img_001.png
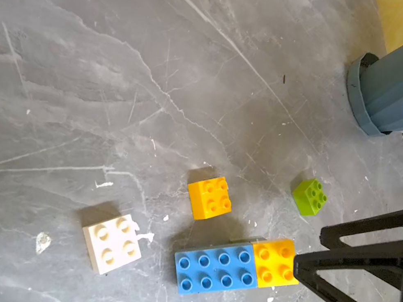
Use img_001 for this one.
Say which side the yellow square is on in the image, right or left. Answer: right
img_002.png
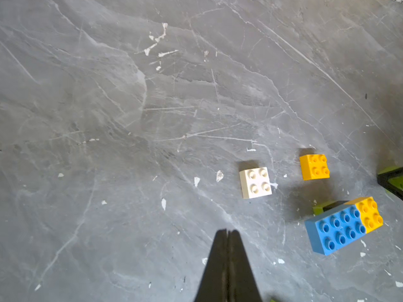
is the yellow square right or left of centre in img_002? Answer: right
